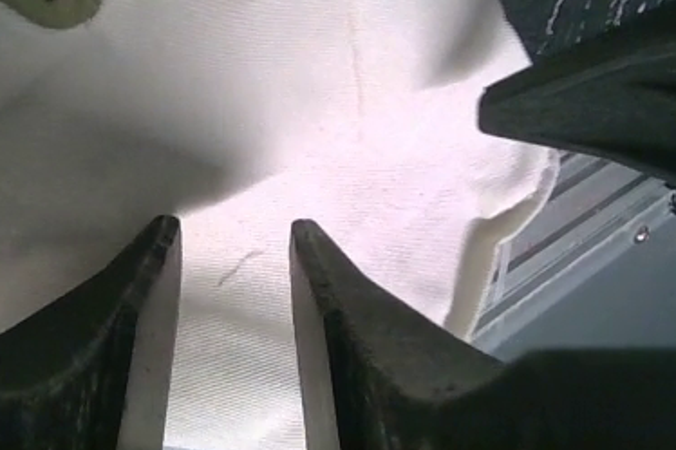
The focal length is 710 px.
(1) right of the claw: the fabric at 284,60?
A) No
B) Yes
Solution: B) Yes
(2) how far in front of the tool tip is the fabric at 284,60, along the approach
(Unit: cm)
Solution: 2.7 centimetres
